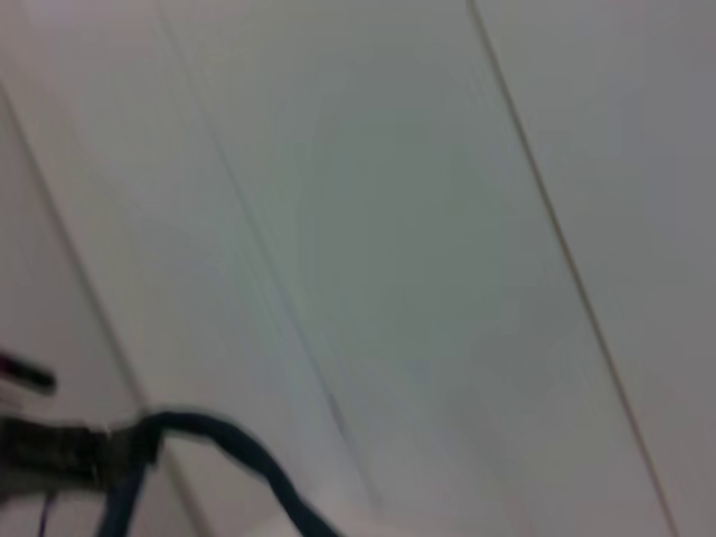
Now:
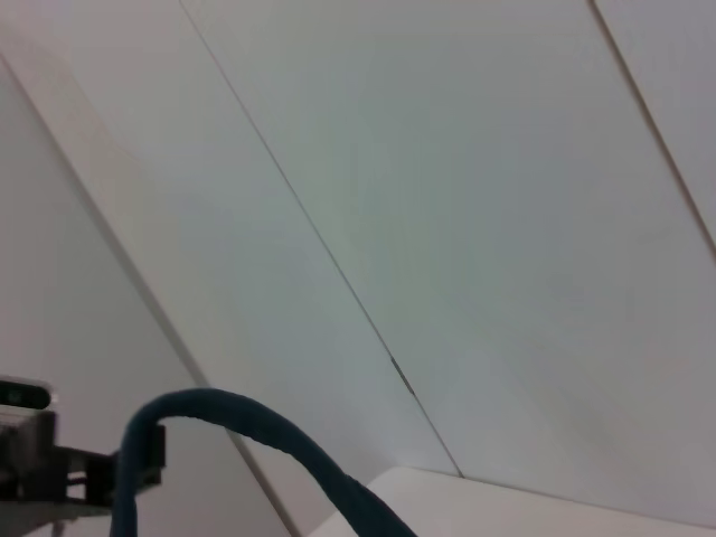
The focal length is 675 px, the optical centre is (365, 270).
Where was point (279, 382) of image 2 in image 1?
[221, 392]
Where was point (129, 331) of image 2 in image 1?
[77, 327]
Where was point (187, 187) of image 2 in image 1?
[157, 199]
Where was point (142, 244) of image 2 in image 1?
[103, 244]
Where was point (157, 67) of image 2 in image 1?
[144, 87]
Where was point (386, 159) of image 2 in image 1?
[346, 205]
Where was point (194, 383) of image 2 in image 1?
[135, 384]
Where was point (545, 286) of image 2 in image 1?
[469, 335]
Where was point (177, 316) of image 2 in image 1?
[127, 317]
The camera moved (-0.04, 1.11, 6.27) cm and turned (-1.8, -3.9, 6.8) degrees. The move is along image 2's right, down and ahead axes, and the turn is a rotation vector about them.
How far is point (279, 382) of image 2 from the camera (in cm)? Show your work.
Match in image 1: (221, 392)
Lens distortion: small
Without the rotation = (221, 392) rotated by (1.8, 3.9, -6.8) degrees = (283, 382)
Shift in x = 283 - 279 = 4 px, too small to triangulate
Depth by eye ≈ 100.1 cm
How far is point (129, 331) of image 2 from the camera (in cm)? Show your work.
Match in image 1: (77, 327)
Lens distortion: small
Without the rotation = (77, 327) rotated by (1.8, 3.9, -6.8) degrees = (138, 335)
Shift in x = 138 - 129 = 9 px, too small to triangulate
Depth by eye ≈ 138.4 cm
